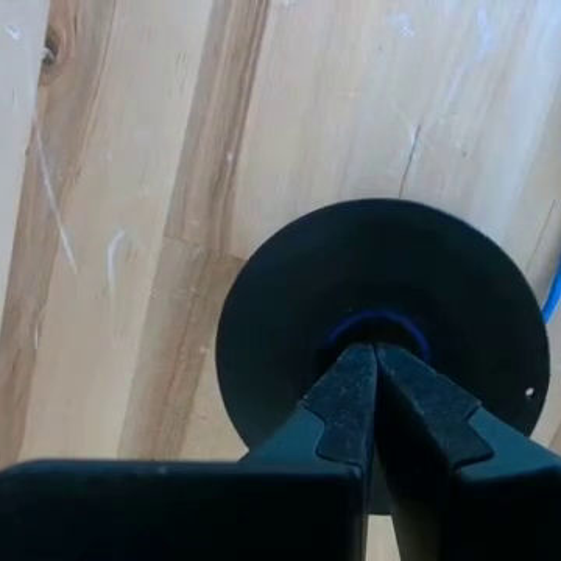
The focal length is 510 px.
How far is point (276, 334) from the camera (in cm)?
12.3
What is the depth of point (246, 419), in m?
0.127
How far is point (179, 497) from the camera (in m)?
0.035
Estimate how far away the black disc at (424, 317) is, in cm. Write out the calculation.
Actual size ≈ 7.8 cm
Opposite edges: (218, 327), (539, 312)
Size in the image = √((539 − 218)² + (327 − 312)²) = 321 px
Distance = focal length × actual size / size in the image = 510 × 7.8 / 321 = 12.4 cm
